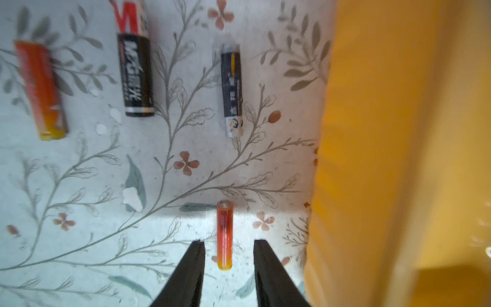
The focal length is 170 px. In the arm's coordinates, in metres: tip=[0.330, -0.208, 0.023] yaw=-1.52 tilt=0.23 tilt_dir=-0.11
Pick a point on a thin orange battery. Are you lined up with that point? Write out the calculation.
Thin orange battery: pixel (224, 235)
Where the gripper would land: (233, 225)
Error right in the image: about -0.006 m
Error up in the image: about -0.002 m
Image right, in the arm's axes = (cos(yaw), sin(yaw)) = (cos(-1.52), sin(-1.52)) = (0.051, -0.999)
Image up, in the arm's axes = (-sin(yaw), cos(yaw)) = (0.999, 0.051)
Move = error right * image right + error up * image up = -0.006 * (0.051, -0.999) + (-0.002) * (0.999, 0.051) = (-0.002, 0.006) m
New position = tip + move = (0.330, -0.208) + (-0.002, 0.006) = (0.328, -0.202) m
Length of the move = sqrt((-0.002)^2 + 0.006^2) = 0.006 m
Lined up (within 0.02 m)? 0.006 < 0.02, so yes
